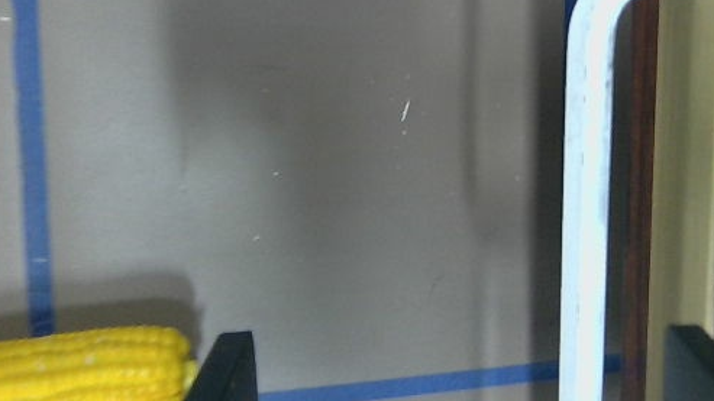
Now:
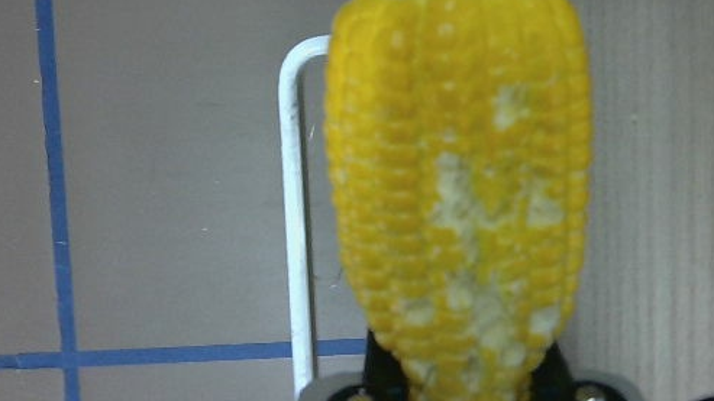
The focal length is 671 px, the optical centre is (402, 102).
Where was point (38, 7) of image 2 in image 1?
out of view
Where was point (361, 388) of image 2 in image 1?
on the gripper
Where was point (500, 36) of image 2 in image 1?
out of view
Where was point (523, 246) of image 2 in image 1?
out of view
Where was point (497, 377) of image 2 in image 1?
out of view
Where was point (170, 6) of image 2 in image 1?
out of view
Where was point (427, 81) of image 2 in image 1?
out of view
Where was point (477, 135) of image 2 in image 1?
out of view
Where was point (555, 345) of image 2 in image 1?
on the gripper
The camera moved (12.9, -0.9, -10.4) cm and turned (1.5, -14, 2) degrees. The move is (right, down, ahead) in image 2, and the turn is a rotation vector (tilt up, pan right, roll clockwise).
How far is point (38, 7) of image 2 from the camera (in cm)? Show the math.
In image 1: out of view, so can't triangulate
Estimated depth: about 39.8 cm
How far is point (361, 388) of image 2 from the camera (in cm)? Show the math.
In image 1: it moves with the camera, so can't triangulate
Estimated depth: about 11.8 cm
